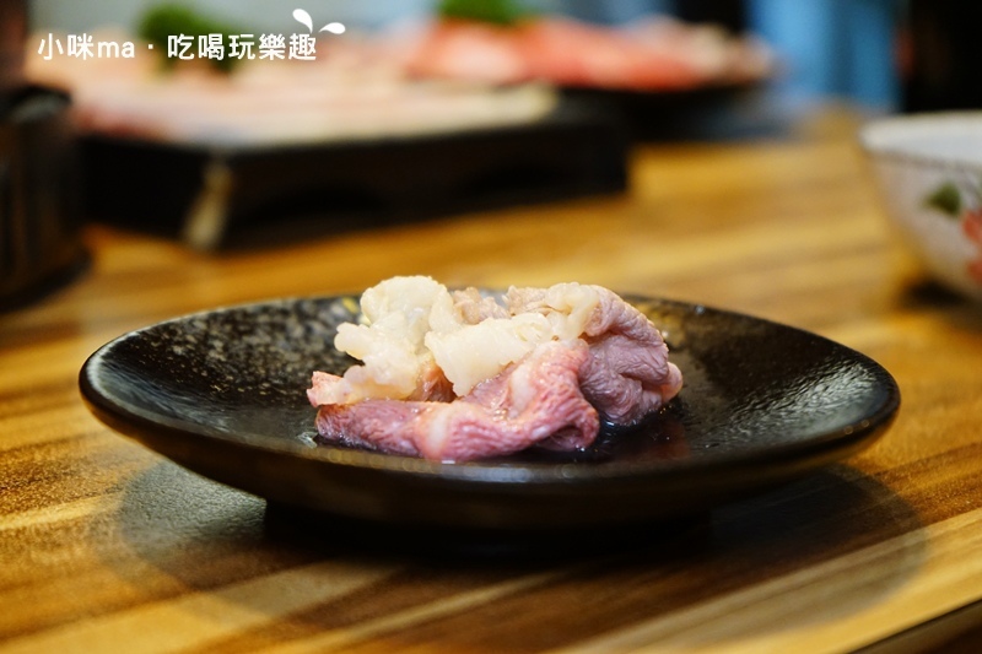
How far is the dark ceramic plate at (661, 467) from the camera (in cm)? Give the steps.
Endpoints: (83, 401), (901, 401)
Real size ≈ 17.2 cm
Size in the image = 901 − 83 = 818 px
Focal length ≈ 1910 px
Depth = focal length × real size / size in the image = 1910 × 17.2 / 818 = 40.2 cm
